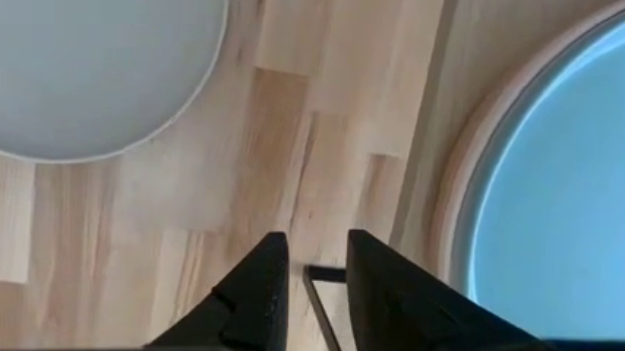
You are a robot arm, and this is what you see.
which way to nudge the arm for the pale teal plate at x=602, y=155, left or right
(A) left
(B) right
B
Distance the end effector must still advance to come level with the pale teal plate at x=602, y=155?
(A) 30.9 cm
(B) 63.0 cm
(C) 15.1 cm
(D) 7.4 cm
D
